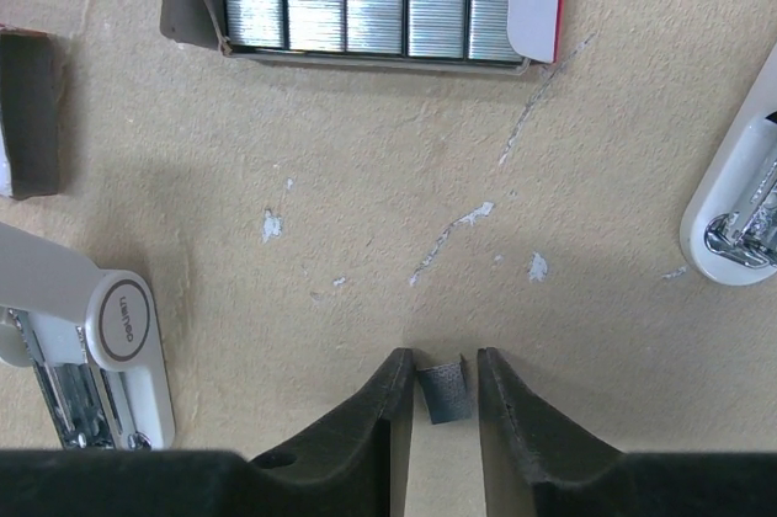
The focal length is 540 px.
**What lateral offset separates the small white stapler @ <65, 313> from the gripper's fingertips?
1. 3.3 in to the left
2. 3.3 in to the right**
1

